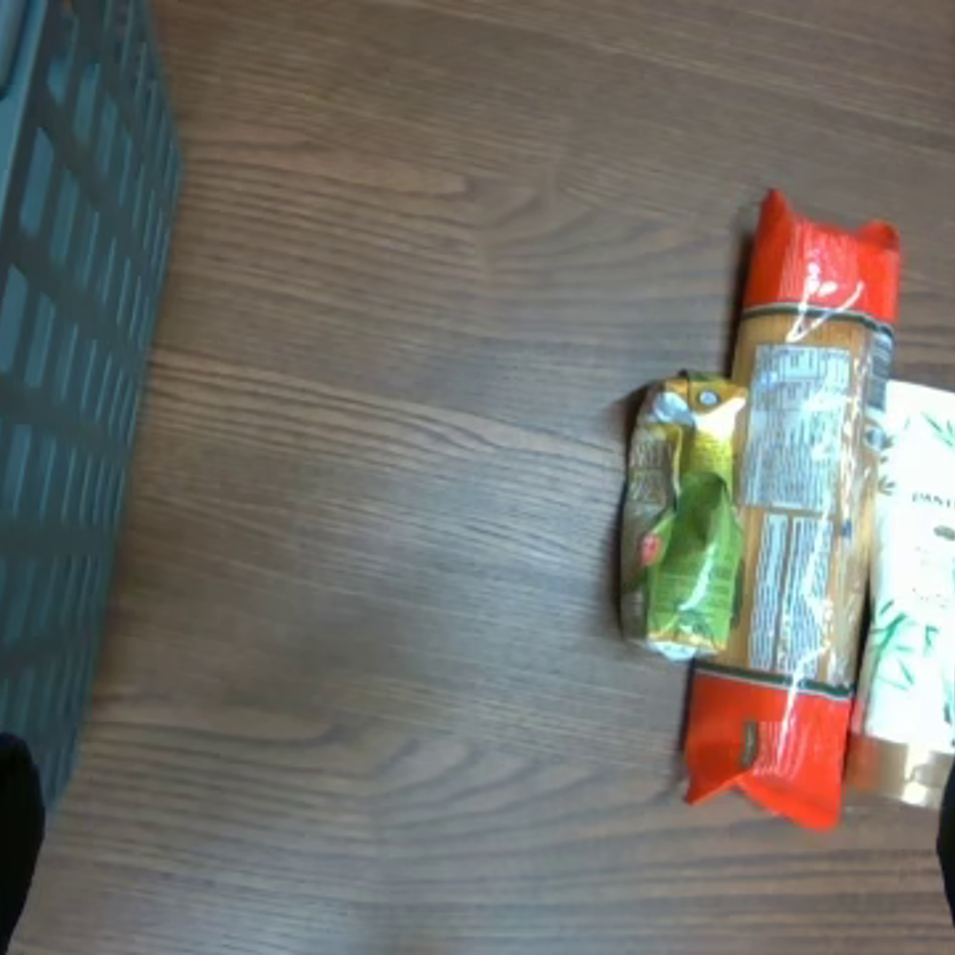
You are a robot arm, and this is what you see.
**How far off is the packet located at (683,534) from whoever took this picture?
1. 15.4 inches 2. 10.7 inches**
1

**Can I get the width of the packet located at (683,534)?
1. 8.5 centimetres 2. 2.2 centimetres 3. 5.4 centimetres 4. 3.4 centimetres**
3

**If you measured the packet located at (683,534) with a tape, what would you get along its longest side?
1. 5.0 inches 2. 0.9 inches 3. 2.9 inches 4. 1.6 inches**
1

